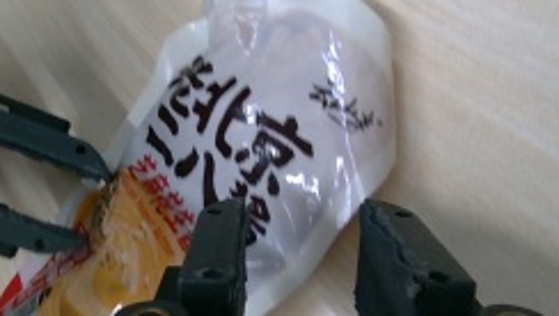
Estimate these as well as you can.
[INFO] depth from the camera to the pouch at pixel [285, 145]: 12.2 centimeters
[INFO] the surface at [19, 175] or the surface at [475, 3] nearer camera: the surface at [475, 3]
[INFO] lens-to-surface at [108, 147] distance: 17.4 centimeters
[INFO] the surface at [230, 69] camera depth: 13.5 centimeters
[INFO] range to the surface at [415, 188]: 11.9 centimeters
